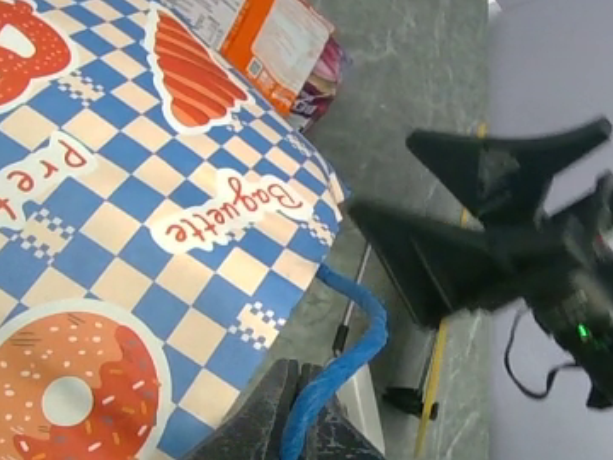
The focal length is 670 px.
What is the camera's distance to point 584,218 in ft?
1.097

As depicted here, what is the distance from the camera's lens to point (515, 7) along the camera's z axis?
1.039 metres

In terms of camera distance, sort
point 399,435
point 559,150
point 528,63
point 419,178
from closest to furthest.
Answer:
point 559,150 < point 399,435 < point 419,178 < point 528,63

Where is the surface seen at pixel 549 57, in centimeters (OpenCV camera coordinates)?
(35.4, -25.1, 98.5)

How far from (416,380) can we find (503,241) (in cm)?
46.2

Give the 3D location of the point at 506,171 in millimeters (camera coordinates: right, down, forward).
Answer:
(126, -37, 422)

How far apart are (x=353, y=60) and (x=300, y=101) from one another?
19.9cm

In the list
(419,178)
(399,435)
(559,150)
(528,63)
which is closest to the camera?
(559,150)

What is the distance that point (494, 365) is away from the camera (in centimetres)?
93.8

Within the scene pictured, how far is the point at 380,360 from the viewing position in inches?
27.74

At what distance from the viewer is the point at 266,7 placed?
19.96 inches

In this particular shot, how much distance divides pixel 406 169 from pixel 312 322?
251 mm

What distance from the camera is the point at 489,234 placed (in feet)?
1.086

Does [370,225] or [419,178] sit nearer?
[370,225]

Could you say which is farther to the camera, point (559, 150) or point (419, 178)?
point (419, 178)

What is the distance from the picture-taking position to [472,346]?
34.17 inches

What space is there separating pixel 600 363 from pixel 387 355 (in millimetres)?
358

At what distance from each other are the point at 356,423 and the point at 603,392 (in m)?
0.272

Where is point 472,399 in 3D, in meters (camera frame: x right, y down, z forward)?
(0.218, 0.223, 0.854)

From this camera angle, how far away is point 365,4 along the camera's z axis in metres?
0.761

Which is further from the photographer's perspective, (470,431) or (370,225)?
(470,431)

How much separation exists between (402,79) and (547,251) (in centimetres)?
52.9

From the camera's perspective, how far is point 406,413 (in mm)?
727
